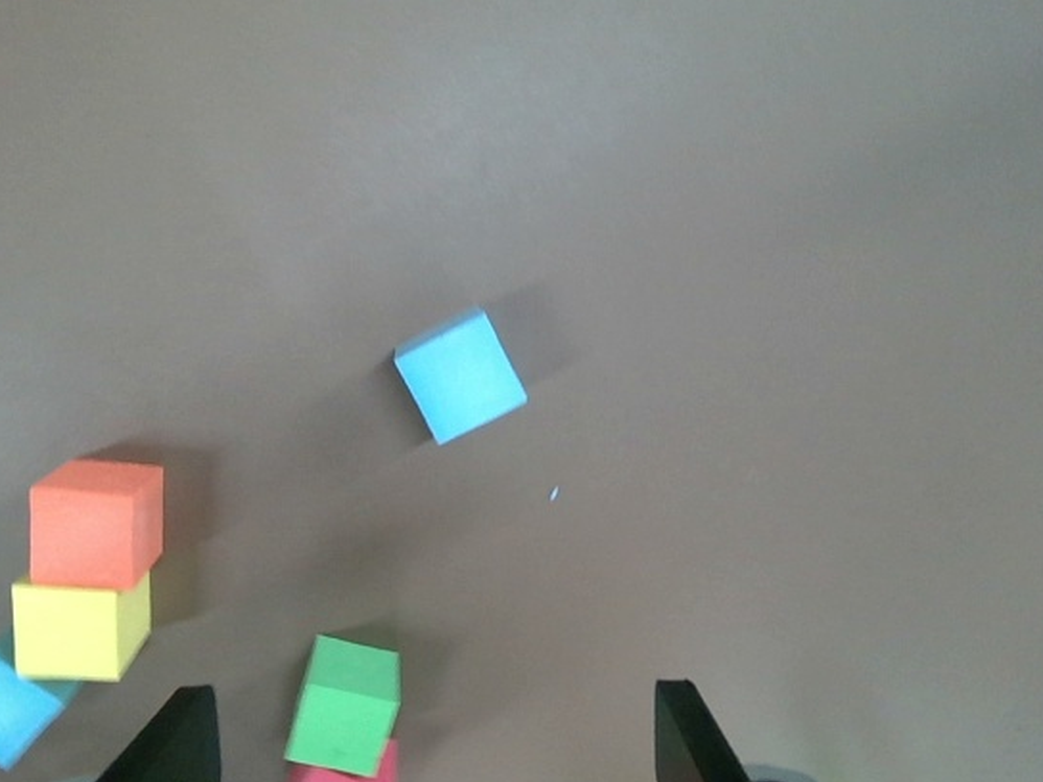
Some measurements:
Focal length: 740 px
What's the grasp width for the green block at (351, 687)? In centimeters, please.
About 6.2 centimeters, judging by the image.
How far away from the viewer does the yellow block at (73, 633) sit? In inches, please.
Somewhere near 17.7 inches.
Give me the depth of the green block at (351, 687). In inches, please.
Roughly 19.2 inches from the viewpoint.
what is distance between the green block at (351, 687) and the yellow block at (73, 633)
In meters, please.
Estimated: 0.174 meters.
